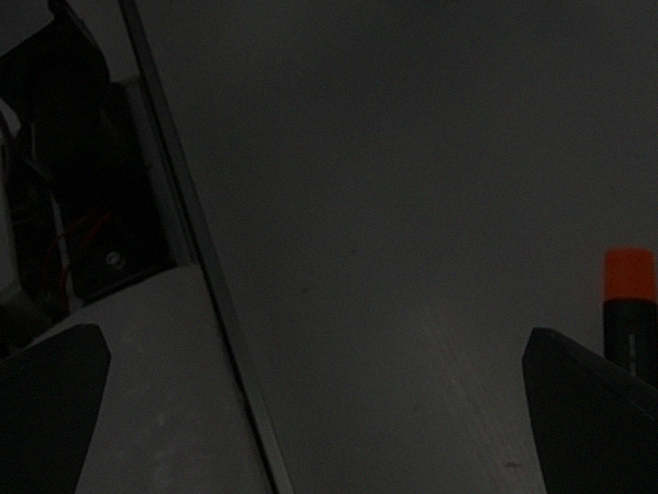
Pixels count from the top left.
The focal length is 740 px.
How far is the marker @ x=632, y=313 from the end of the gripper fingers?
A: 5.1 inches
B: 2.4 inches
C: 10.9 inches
C
